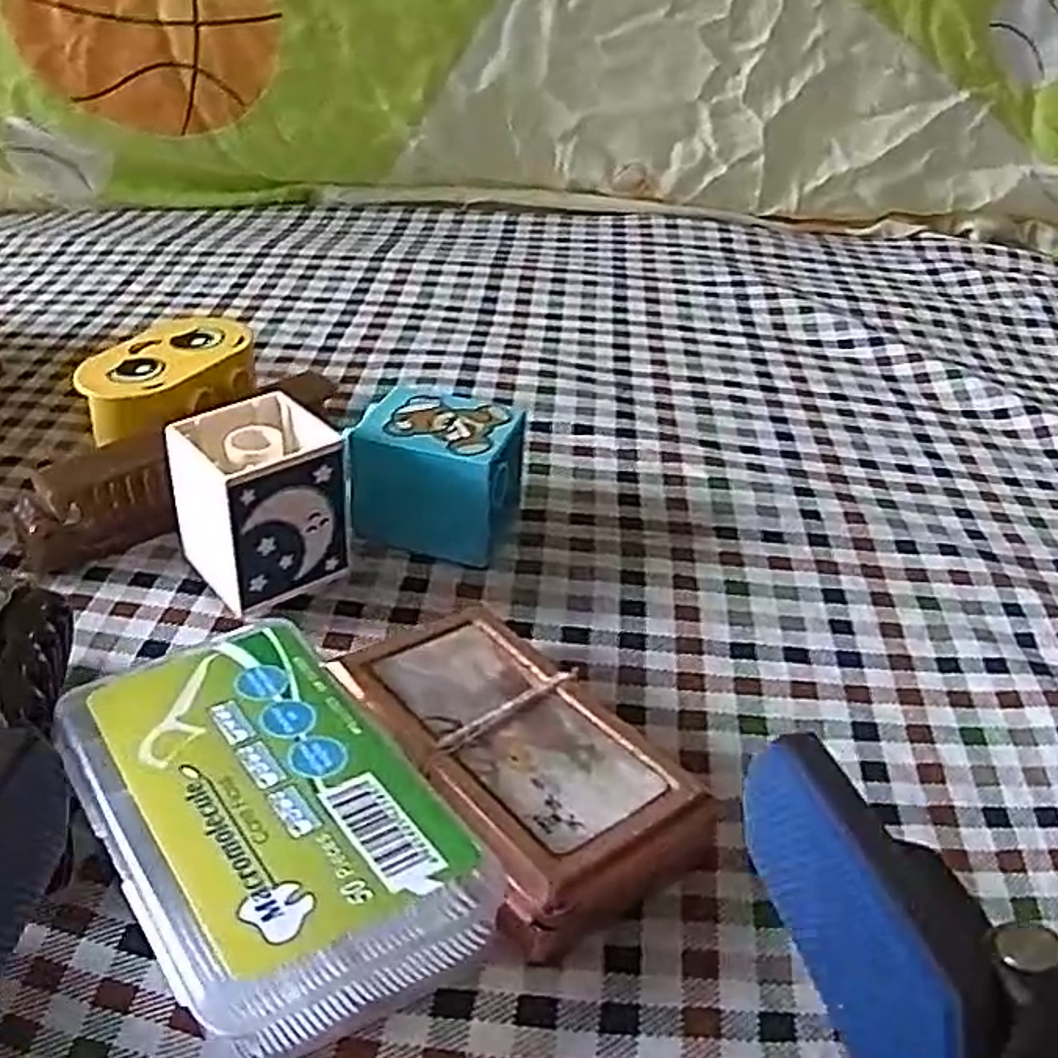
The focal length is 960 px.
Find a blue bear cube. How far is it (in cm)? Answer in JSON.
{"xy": [431, 456], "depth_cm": 23.1}
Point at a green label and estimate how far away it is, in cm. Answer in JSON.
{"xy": [291, 817], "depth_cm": 14.3}
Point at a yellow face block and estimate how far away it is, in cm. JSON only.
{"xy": [169, 371], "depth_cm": 27.1}
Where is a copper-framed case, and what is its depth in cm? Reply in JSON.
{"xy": [500, 725], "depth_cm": 17.3}
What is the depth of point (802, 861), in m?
0.09
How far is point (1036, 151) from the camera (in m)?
0.43
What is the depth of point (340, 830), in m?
0.14
